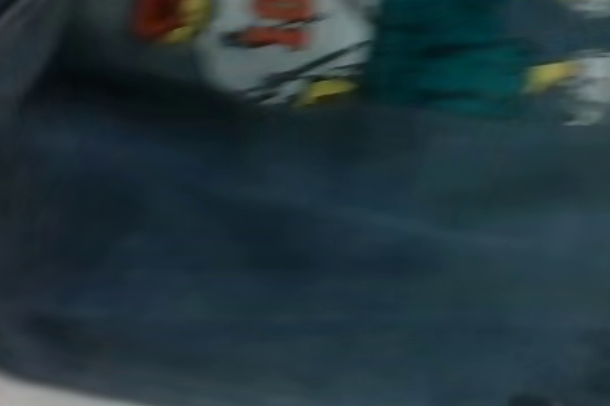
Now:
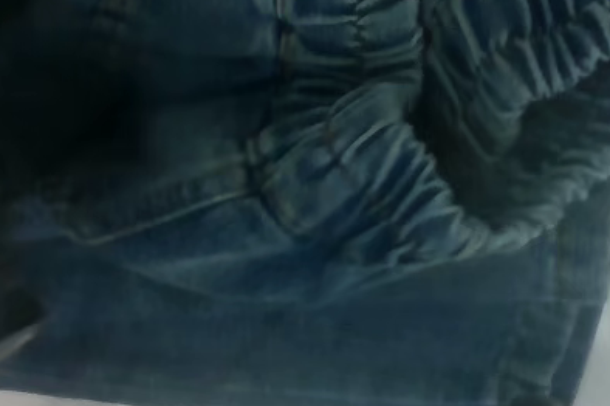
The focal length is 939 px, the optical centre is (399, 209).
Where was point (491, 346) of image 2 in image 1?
[564, 374]
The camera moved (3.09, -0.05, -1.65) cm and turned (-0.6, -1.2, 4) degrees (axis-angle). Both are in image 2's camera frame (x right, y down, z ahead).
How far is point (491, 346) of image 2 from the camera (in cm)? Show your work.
Same point in image 1: (564, 374)
Lens distortion: small
Without the rotation = (564, 374) rotated by (0.6, 1.2, -4) degrees = (595, 352)
Parallax in x = 595 - 491 = 104 px
Pixels from centre = 595 - 399 = 196 px
Depth = (focal length × move right - pixels from centre × move ahead) / parallax = (939 × 3.09 - 196 × (-1.65)) / 104 = (2901.51 - (-323.4)) / 104 = 3224.91 / 104 = 31.0 cm
